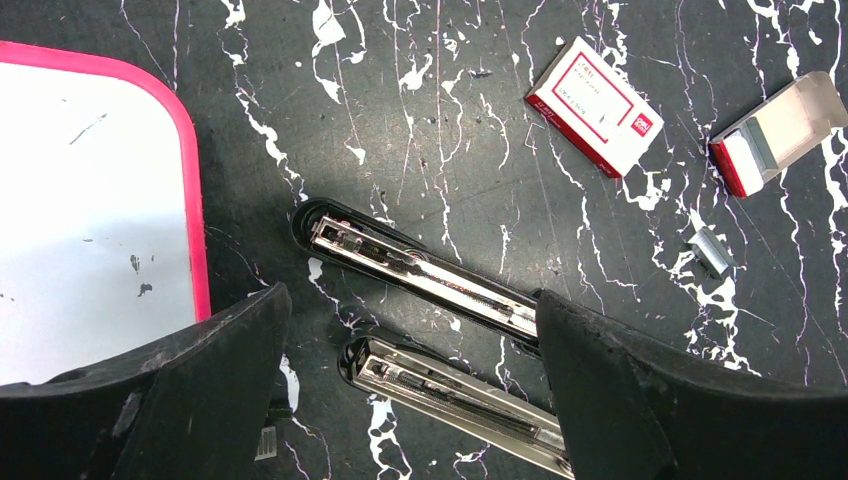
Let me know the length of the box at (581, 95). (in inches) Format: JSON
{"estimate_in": 2.8}
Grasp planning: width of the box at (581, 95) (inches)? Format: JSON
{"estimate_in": 1.6}
